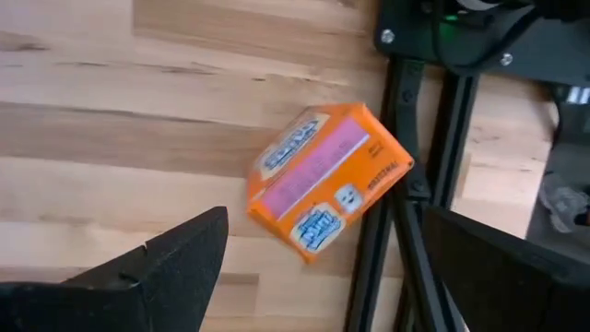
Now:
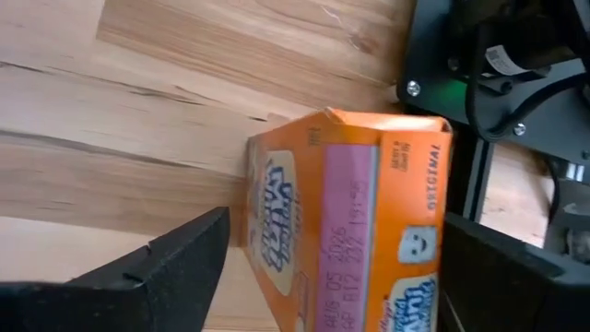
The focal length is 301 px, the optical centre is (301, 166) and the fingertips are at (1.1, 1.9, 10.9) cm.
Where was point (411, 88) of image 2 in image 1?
[385, 36]
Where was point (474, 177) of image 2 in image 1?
[456, 114]
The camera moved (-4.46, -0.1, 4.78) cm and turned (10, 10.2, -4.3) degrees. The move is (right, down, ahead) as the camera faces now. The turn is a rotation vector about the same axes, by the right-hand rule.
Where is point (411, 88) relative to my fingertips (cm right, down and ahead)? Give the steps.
Same point in image 1: (385, 36)
Lens distortion: small
Without the rotation = (385, 36) rotated by (-10, -10.2, 4.3) degrees = (333, 102)
Disparity in x = 333 - 411 = -78 px
Pixels from centre = 333 - 301 = 32 px
Depth = (focal length * move right - pixels from centre * move ahead) / disparity = (301 * (-4.46) - 32 * 4.78) / (-78) = (-1342.46 - 152.96) / (-78) = -1495.42 / (-78) = 19.2 cm
Right of the camera = (x - centre x) * depth / focal length = (411 - 301) * 19.2 / 301 = 7.0 cm
Down from the camera = (y - centre y) * depth / focal length = (88 - 166) * 19.2 / 301 = -5.0 cm
From the fingertips = (right, down, depth) - fingertips = (7.0, -5.0, 19.2) - (1.1, 1.9, 10.9) = (5.9, -6.9, 8.3) cm
If I closed now, would that point be between the fingertips? no
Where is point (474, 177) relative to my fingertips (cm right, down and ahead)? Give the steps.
Same point in image 1: (456, 114)
Lens distortion: small
Without the rotation = (456, 114) rotated by (-10, -10.2, 4.3) degrees = (393, 178)
Disparity in x = 393 - 474 = -81 px
Pixels from centre = 393 - 301 = 92 px
Depth = (focal length * move right - pixels from centre * move ahead) / disparity = (301 * (-4.46) - 92 * 4.78) / (-81) = (-1342.46 - 439.76) / (-81) = -1782.22 / (-81) = 22.0 cm
Right of the camera: about 12.8 cm
Down from the camera: about 0.8 cm
From the fingertips = (right, down, depth) - fingertips = (12.8, 0.8, 22.0) - (1.1, 1.9, 10.9) = (11.7, -1.1, 11.1) cm
If I closed now, would that point be between the fingertips? no
